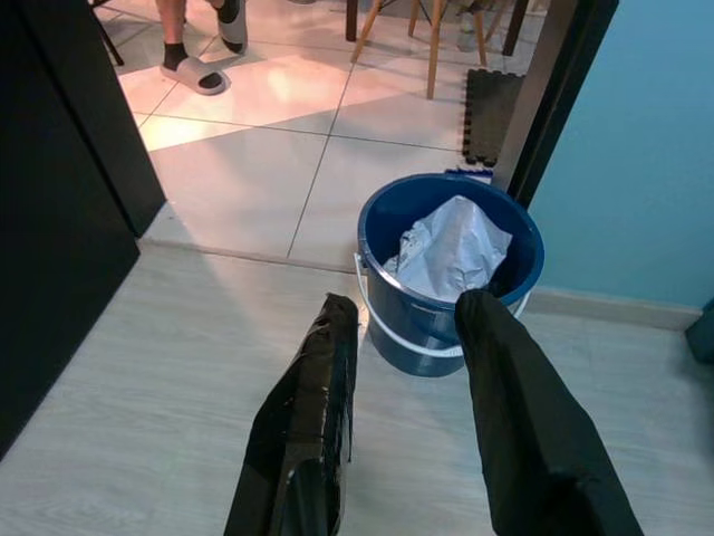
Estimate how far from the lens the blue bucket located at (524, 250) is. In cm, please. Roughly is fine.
75 centimetres.
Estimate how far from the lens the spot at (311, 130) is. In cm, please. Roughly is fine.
135 centimetres.
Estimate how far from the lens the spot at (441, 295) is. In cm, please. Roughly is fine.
80 centimetres.
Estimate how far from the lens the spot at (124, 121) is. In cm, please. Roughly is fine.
92 centimetres.
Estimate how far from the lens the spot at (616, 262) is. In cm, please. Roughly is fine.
81 centimetres.
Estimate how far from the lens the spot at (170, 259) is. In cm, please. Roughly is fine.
101 centimetres.
